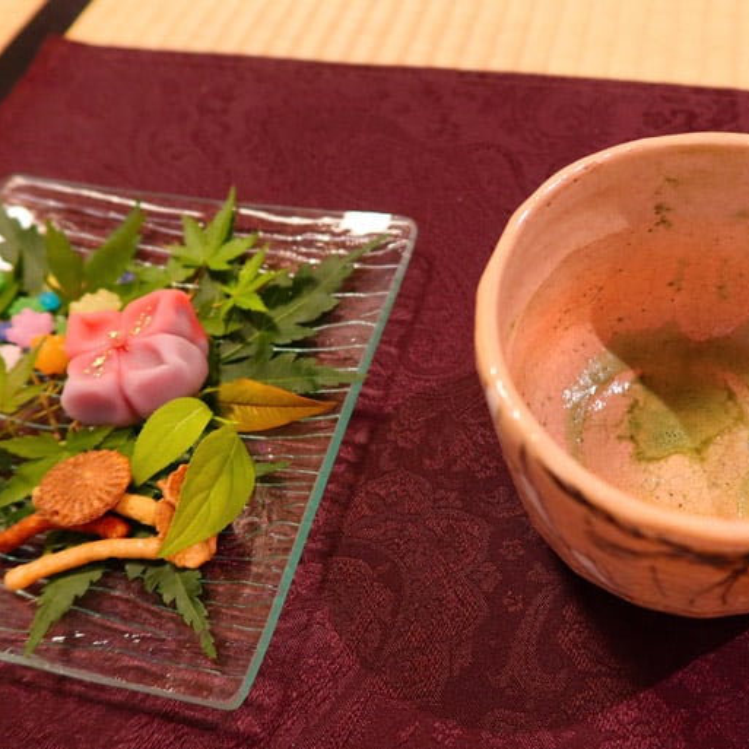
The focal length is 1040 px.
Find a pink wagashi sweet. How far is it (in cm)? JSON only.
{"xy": [133, 359], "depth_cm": 27.7}
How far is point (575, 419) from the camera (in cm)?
26.3
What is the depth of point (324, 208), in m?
0.34
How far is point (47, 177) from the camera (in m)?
0.36
